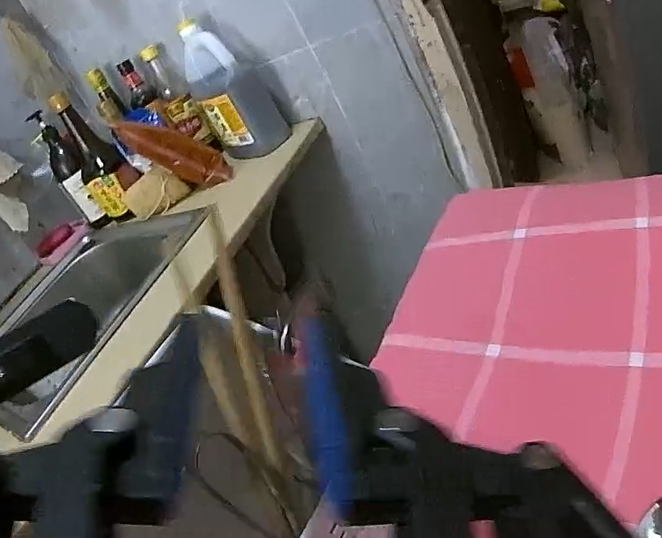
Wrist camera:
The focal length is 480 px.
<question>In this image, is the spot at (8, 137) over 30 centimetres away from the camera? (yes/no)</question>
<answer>Yes.</answer>
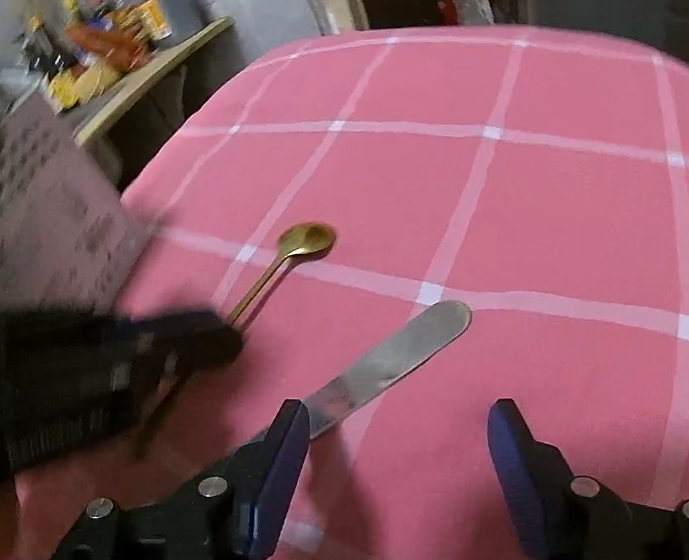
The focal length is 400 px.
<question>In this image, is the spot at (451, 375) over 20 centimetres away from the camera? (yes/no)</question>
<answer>No.</answer>
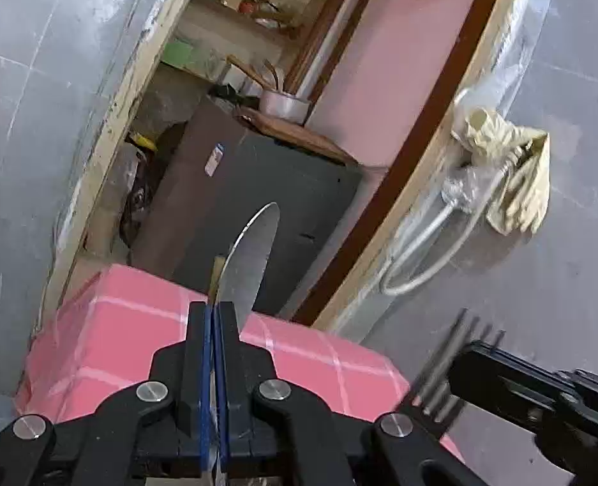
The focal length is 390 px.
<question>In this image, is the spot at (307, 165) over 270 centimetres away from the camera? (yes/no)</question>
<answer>No.</answer>
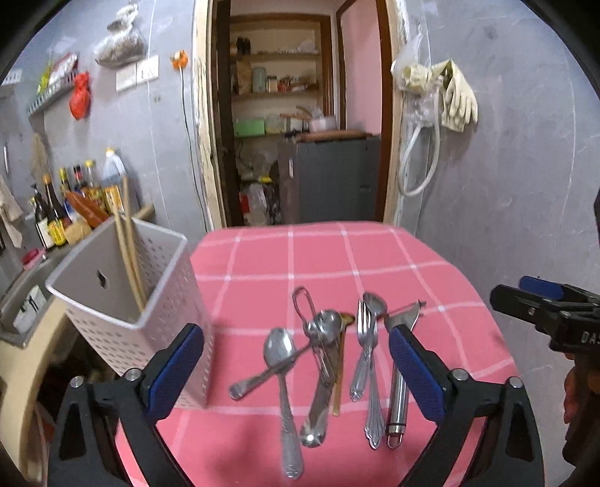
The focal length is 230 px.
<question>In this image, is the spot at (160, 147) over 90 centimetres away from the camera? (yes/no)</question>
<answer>No.</answer>
